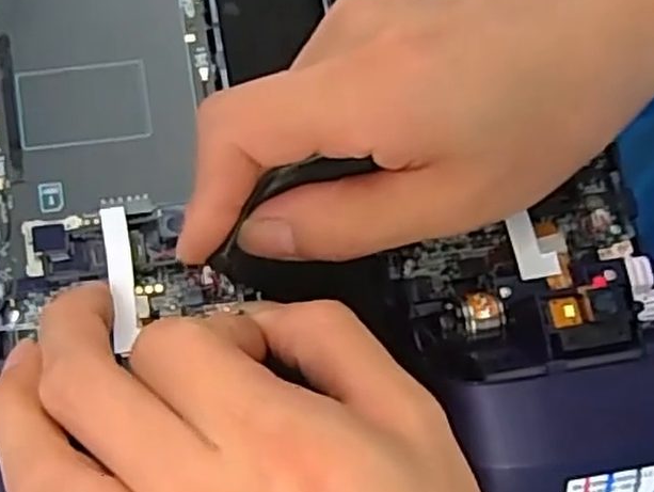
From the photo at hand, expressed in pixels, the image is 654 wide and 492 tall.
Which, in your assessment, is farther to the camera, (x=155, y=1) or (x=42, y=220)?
(x=155, y=1)

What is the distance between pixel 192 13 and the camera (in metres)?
0.251

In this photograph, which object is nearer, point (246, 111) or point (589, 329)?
point (246, 111)

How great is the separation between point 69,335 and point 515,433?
108 millimetres

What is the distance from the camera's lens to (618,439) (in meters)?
0.189

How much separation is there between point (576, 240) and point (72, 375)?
16.0 centimetres

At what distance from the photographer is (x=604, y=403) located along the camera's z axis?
190 millimetres

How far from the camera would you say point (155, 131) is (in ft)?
0.774

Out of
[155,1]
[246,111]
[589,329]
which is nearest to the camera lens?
[246,111]

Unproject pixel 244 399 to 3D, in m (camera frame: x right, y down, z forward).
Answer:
(-0.017, 0.031, 0.150)

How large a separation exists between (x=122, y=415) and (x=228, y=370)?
2.4 cm

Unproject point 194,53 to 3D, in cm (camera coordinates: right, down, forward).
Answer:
(-4.3, -6.0, 24.6)

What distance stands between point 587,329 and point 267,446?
3.82 inches

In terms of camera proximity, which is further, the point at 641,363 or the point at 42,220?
the point at 42,220

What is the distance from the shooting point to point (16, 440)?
144 millimetres

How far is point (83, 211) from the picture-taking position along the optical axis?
224 millimetres

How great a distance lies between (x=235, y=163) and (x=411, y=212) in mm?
46

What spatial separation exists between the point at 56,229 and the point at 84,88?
49 mm

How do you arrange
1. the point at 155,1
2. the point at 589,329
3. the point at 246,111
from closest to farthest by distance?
the point at 246,111
the point at 589,329
the point at 155,1

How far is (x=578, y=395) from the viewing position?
0.189 metres

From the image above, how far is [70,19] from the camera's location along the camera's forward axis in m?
0.243

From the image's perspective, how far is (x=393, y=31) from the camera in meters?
0.183

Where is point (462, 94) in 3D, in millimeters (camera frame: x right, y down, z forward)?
(30, -33, 183)
